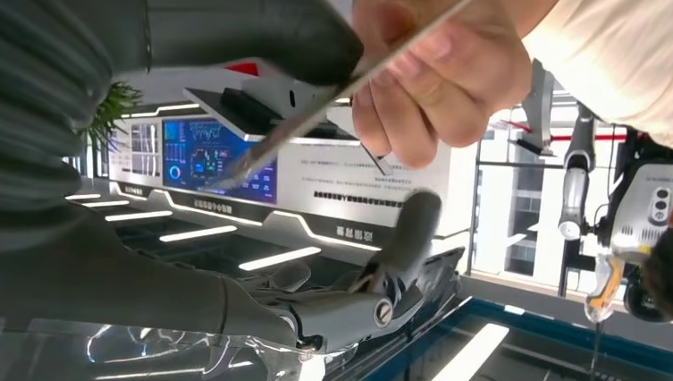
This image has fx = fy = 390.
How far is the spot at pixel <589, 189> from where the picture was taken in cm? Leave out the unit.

156

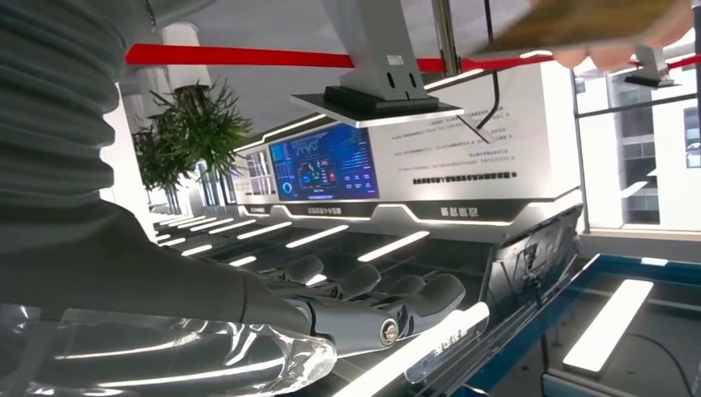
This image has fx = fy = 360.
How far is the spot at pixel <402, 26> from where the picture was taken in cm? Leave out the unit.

110

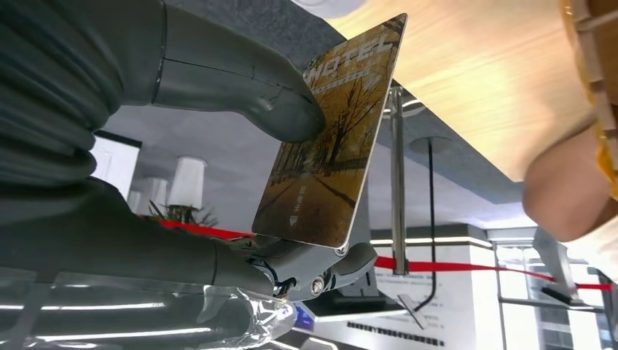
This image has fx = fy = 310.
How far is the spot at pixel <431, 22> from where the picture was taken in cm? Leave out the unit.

22

